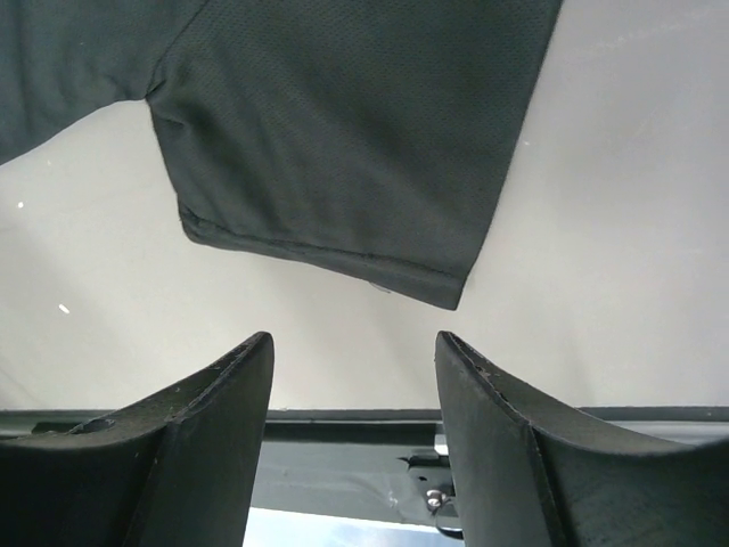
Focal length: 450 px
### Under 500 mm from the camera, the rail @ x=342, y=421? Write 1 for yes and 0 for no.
1

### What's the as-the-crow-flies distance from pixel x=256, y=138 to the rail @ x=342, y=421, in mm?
217 mm

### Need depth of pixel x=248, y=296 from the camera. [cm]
25 cm

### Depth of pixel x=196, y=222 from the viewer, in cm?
22 cm

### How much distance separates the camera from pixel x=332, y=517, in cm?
42 cm

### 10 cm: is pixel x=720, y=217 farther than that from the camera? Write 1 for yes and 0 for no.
1

